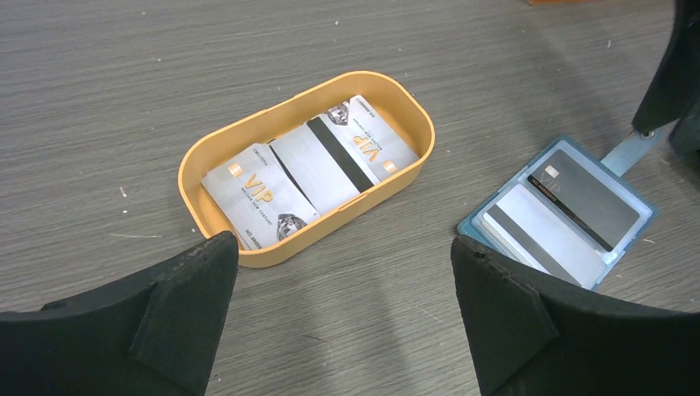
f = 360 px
Determine the left-right offset of the orange compartment box at pixel column 271, row 123 from the fingertips.
a) right 59 mm
b) left 59 mm
Answer: b) left 59 mm
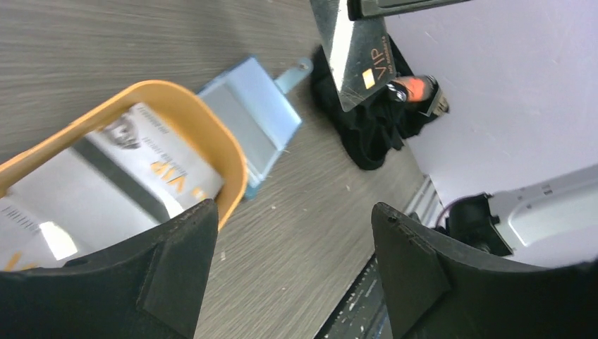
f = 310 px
Determine the left-right offset of the black VIP credit card at pixel column 355, row 44 from the fingertips.
a) left 37 mm
b) right 37 mm
Answer: b) right 37 mm
